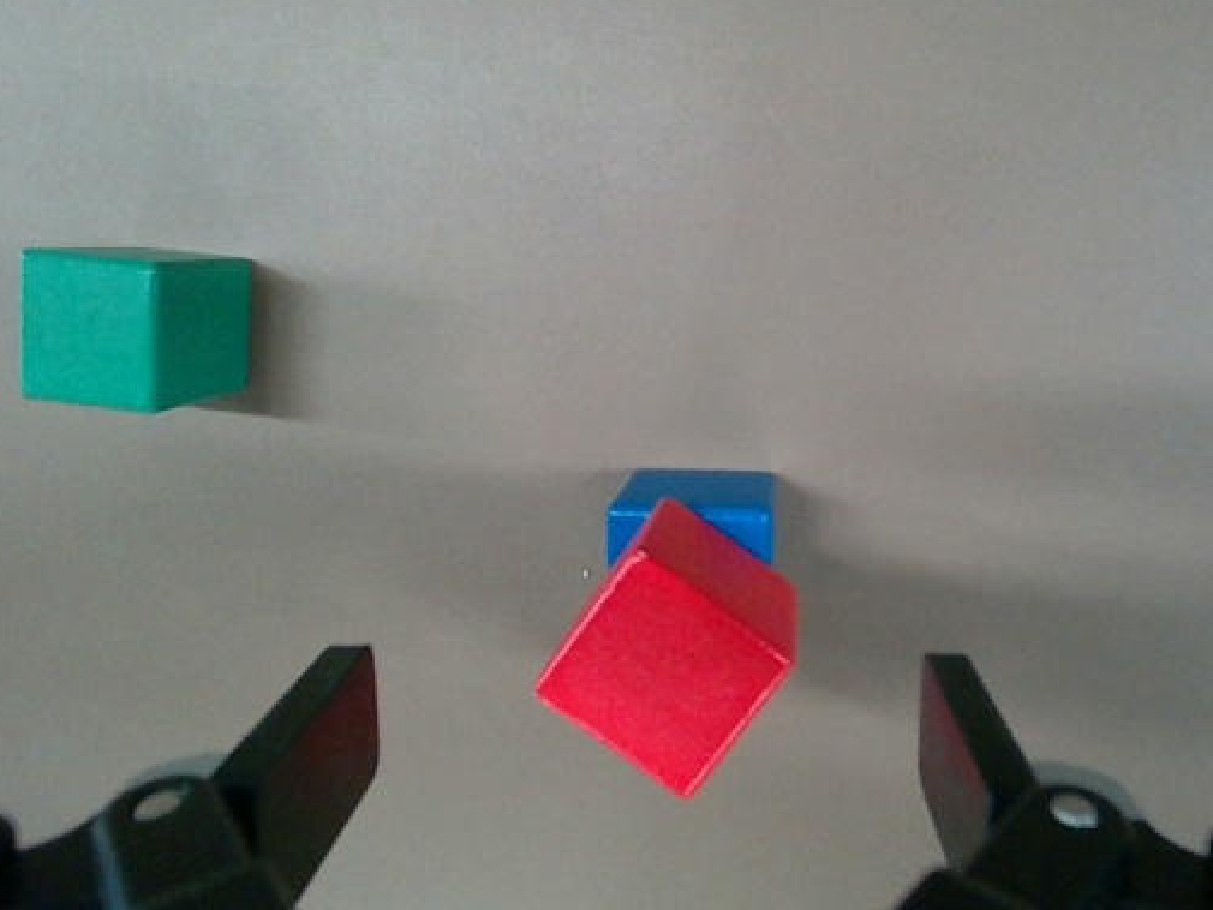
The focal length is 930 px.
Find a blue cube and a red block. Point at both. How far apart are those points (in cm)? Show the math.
Blue cube: pixel (695, 507), depth ≈ 28.4 cm
Red block: pixel (671, 671), depth ≈ 23.3 cm
Gap across the image ≈ 3.2 cm
Depth gap = 28.4 - 23.3 = 5.1 cm
Straight-line distance = √(gap across the image² + depth gap²) = √(3.2² + 5.1²) = 6.0 cm
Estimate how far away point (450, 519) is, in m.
0.34
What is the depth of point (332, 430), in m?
0.34
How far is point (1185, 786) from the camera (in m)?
0.32
